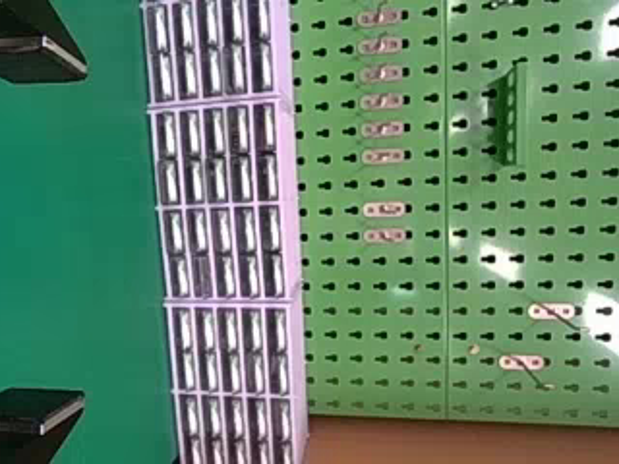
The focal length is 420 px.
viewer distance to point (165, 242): 710 mm.
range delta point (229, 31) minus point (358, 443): -172 mm.
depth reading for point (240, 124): 662 mm.
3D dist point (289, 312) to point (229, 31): 465 mm.
